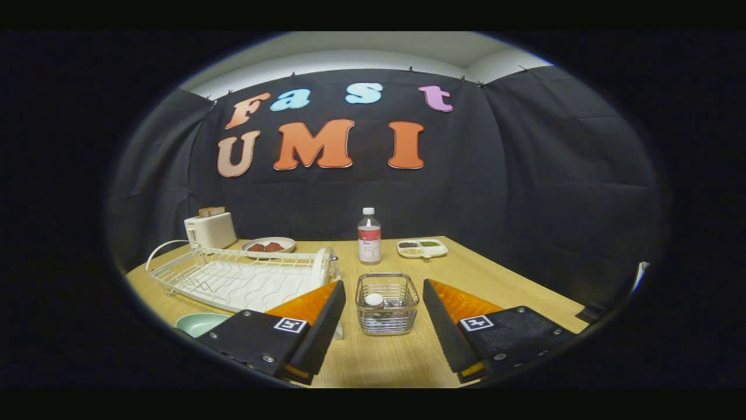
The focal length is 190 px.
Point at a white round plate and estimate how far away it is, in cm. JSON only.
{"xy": [283, 242], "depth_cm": 63.3}
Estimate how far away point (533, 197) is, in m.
0.627
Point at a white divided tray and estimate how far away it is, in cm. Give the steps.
Position in the image: (421, 251)
Opposite edges: (397, 248), (447, 248)
Size in the image = 447 - 397 = 50 px
Physical size: about 15.9 cm
Depth = focal length * physical size / size in the image = 190 * 15.9 / 50 = 60.4 cm
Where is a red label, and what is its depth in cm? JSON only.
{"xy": [366, 235], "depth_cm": 47.3}
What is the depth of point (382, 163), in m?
0.724
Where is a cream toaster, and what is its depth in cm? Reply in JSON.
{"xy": [221, 234], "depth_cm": 51.9}
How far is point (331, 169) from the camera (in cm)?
71.2
